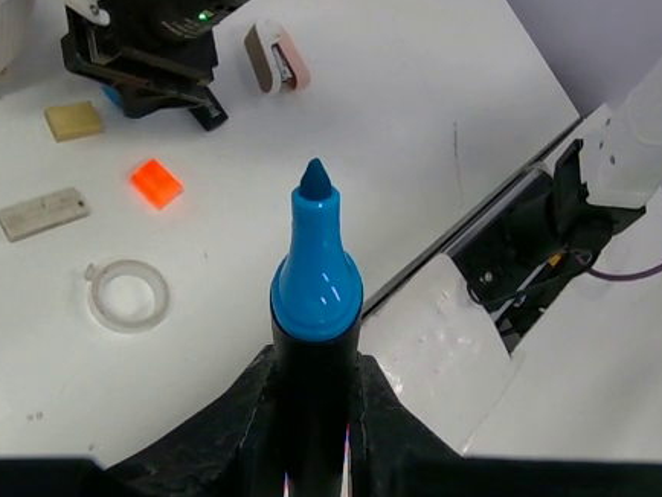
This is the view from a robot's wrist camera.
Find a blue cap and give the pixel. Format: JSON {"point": [316, 275]}
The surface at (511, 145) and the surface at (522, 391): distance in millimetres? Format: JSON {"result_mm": 283}
